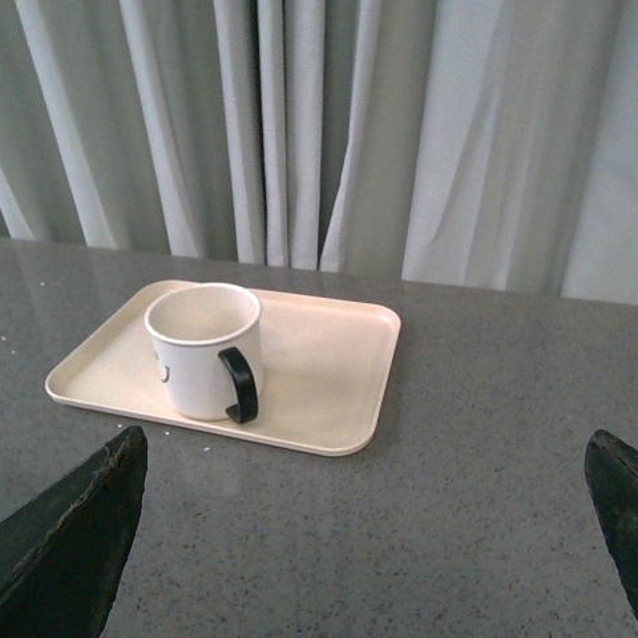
<question>Which way, and how far, should the hand shift sideways to be centered on the mug?</question>
<answer>Left by 11.6 centimetres.</answer>
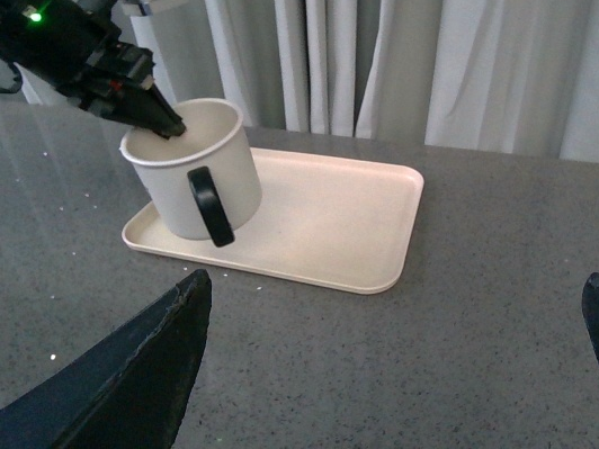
<question>Which way, and how far, should the hand shift sideways to be centered on the mug?</question>
<answer>Left by 13.4 centimetres.</answer>
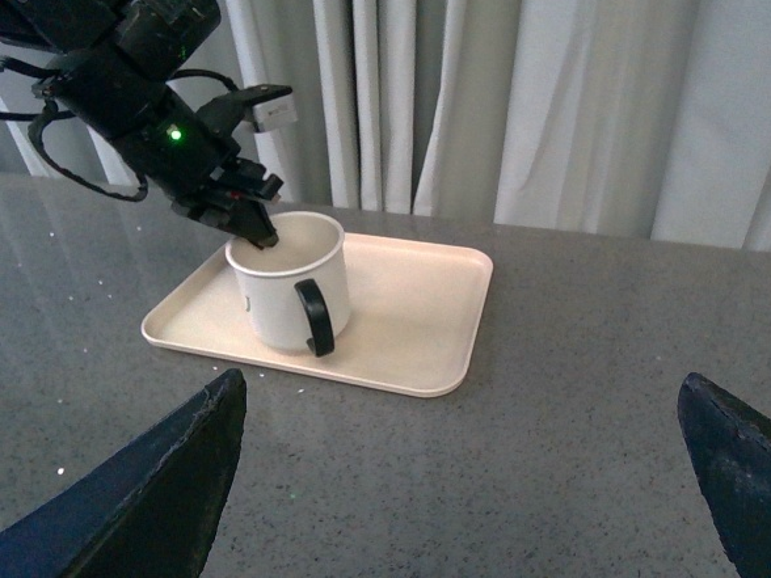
<question>Which way, and how far, should the hand shift sideways to be centered on the mug?</question>
<answer>Left by 10.5 centimetres.</answer>
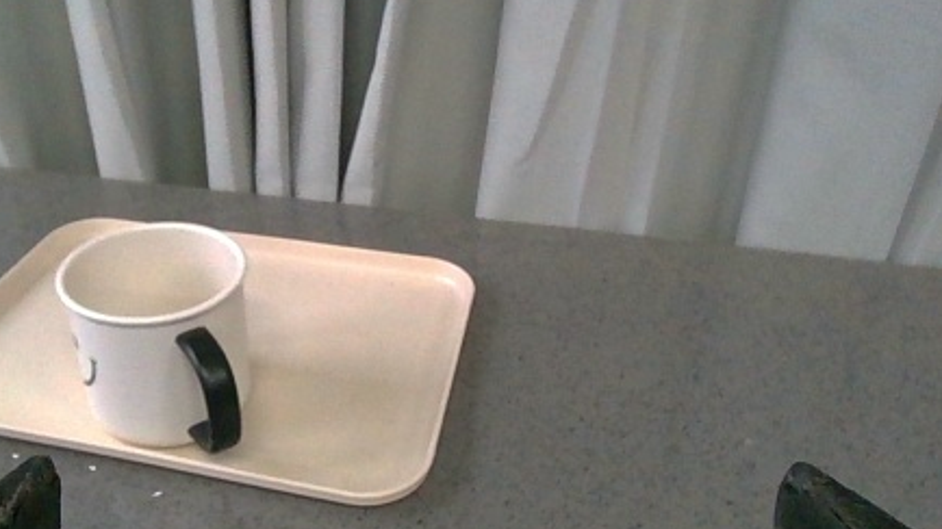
<question>Which way, and how far, should the hand shift sideways to be centered on the mug?</question>
<answer>Left by 11.6 centimetres.</answer>
